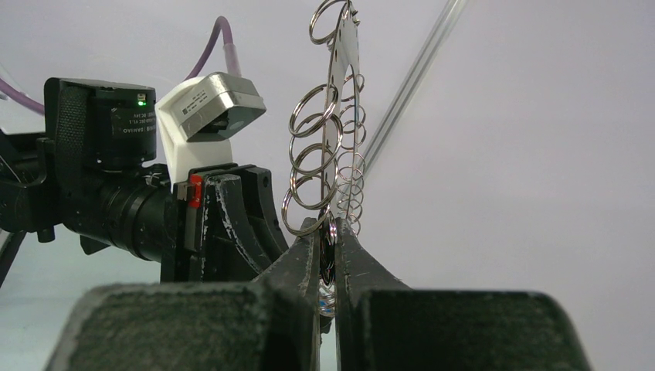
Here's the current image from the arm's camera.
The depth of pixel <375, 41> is 30.8 inches.
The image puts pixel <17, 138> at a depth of 9.9 inches.
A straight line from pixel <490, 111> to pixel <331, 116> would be 24.5 inches long.
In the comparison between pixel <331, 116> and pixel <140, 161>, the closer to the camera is pixel <331, 116>.
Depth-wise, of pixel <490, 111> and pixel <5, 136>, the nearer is pixel <5, 136>.
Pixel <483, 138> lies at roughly 26.4 inches from the camera.
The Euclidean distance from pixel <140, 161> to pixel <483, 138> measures 24.7 inches.
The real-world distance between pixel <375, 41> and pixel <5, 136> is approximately 27.8 inches.
